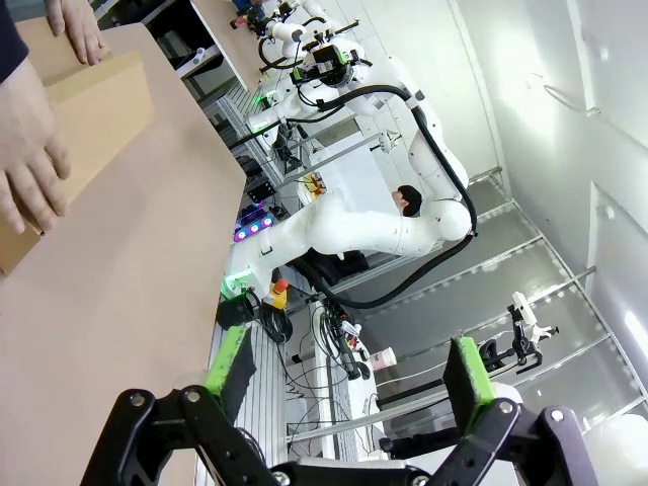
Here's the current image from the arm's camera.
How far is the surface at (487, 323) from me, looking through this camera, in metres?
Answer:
Maybe 2.44 m.
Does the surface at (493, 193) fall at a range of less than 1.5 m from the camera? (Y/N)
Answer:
N
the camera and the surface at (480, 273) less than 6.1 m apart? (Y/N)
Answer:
Y
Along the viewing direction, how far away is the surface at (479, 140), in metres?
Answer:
3.26 m, roughly.
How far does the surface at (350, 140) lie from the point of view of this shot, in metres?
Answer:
The camera is 2.03 m from the surface at (350, 140).
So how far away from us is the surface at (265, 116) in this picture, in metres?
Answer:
1.70 m from the camera.
